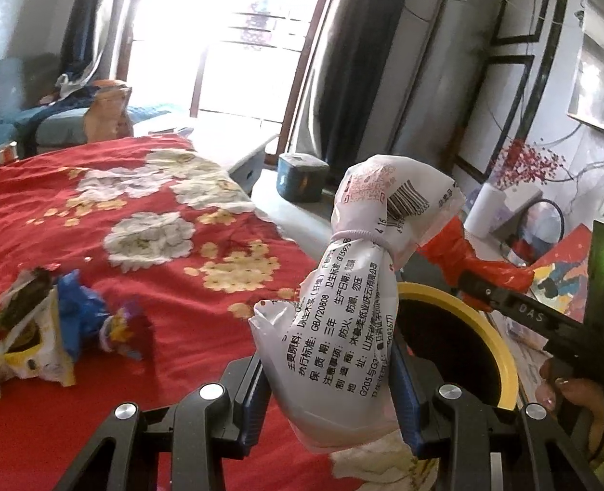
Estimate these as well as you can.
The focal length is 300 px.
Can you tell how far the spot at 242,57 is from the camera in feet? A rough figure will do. 6 ft
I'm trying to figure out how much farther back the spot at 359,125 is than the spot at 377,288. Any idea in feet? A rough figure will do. 6 ft
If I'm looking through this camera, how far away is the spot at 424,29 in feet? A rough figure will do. 5 ft
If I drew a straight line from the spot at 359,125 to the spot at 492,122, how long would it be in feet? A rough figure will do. 3 ft
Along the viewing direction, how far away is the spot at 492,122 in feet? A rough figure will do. 4 ft
